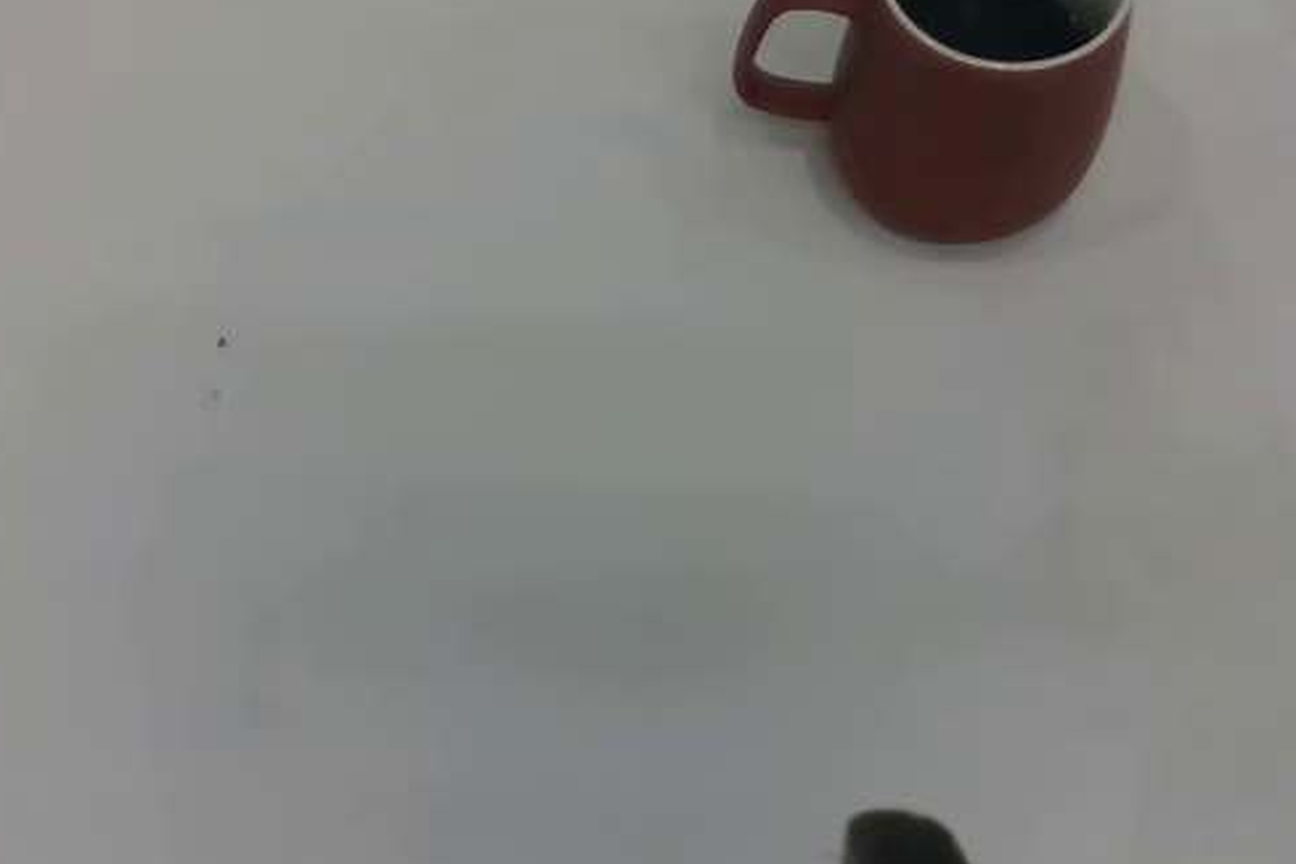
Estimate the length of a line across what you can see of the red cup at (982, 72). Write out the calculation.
Real span ≈ 13.8 cm
Edges: (732, 72), (1122, 72)
Span in pixels = 1122 - 732 = 390 px
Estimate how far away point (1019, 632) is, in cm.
50.5
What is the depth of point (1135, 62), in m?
0.604
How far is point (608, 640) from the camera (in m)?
0.506
